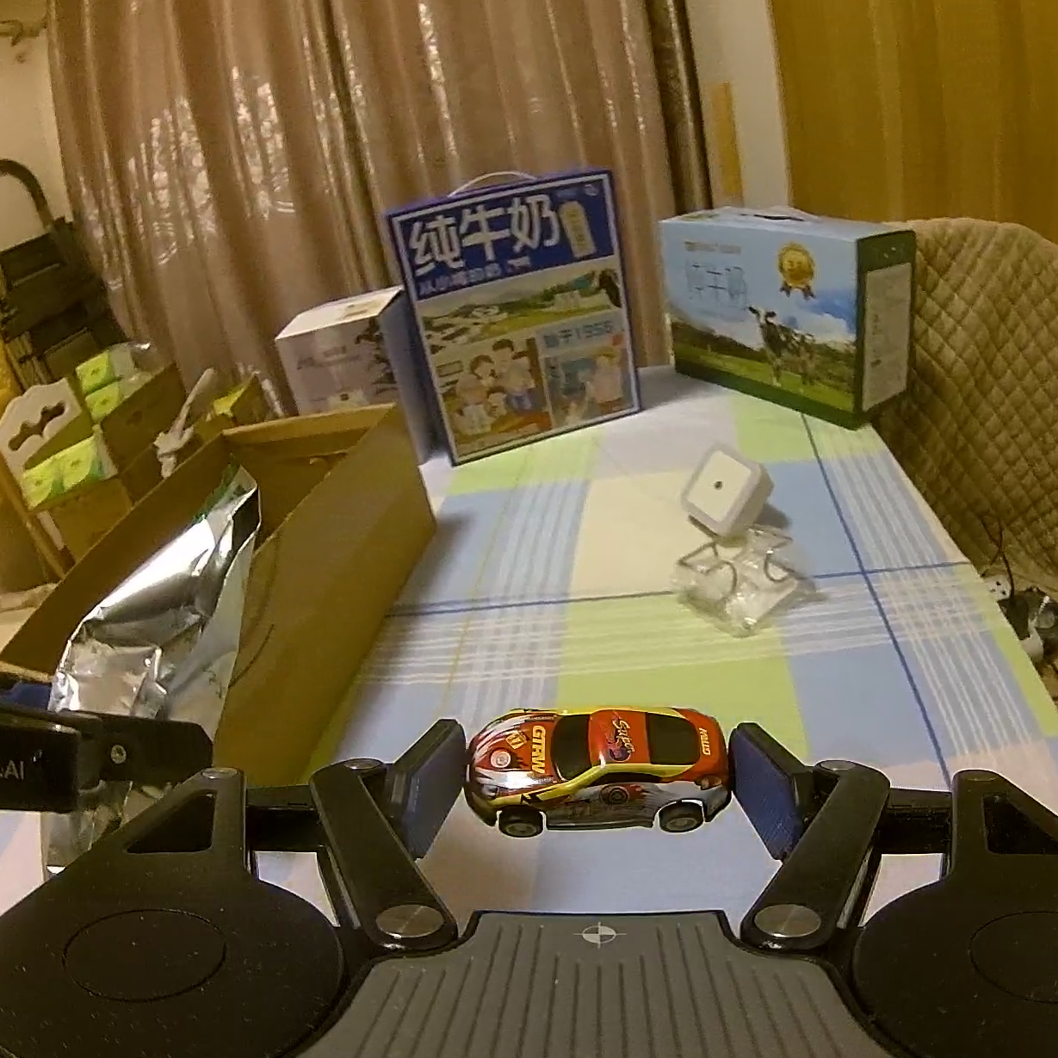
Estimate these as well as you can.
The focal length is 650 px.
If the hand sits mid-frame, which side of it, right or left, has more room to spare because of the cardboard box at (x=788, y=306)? Left.
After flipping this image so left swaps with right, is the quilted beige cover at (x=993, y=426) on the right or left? Left.
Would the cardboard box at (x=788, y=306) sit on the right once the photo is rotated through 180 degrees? No.
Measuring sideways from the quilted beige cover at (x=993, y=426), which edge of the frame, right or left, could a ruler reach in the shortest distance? Right.
